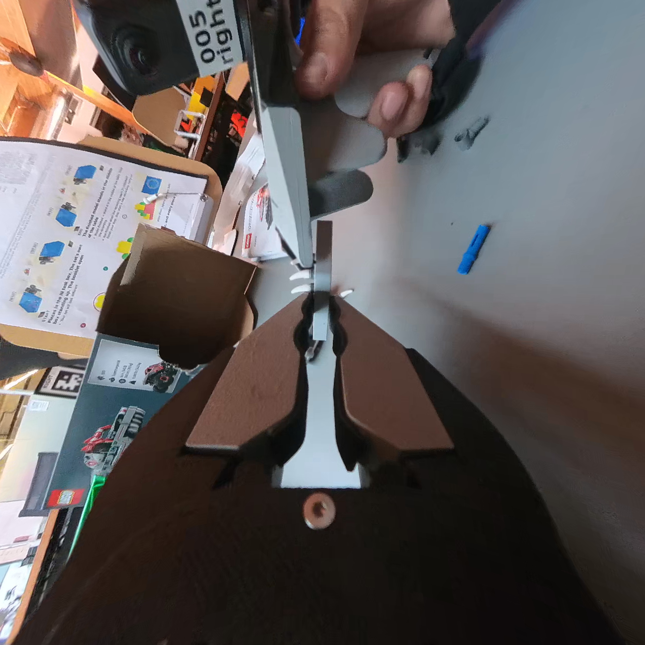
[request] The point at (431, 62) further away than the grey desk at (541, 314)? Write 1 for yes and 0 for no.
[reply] 1
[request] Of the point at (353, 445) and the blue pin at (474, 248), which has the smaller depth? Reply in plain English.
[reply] In the depth comparison of the point at (353, 445) and the blue pin at (474, 248), the closer one is the point at (353, 445).
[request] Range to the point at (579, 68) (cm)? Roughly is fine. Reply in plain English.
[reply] Seen from the camera, the point at (579, 68) lies at a depth of 12 cm.
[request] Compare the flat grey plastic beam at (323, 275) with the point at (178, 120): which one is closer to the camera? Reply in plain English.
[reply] Between the flat grey plastic beam at (323, 275) and the point at (178, 120), the lens is nearest to the flat grey plastic beam at (323, 275).
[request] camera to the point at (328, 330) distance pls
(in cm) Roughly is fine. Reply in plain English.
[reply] The estimated depth of the point at (328, 330) from the camera is 21 cm.
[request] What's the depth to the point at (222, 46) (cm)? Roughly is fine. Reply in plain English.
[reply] The camera sees the point at (222, 46) at a depth of 17 cm.
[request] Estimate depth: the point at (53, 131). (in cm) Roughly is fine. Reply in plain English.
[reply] Relative to the camera, the point at (53, 131) sits at a depth of 487 cm.
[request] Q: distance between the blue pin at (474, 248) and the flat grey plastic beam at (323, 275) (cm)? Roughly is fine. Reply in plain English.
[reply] A string stretched from the blue pin at (474, 248) to the flat grey plastic beam at (323, 275) would measure 7 cm.
